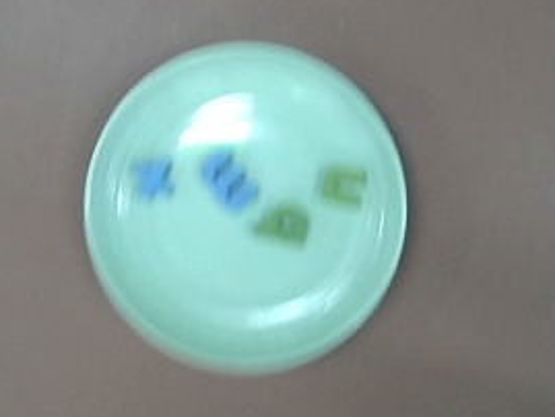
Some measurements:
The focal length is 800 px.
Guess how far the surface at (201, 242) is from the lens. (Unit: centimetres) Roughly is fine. around 52 cm
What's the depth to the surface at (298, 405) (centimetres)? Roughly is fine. around 53 cm
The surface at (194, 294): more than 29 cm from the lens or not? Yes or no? yes
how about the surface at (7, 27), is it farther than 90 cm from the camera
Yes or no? no
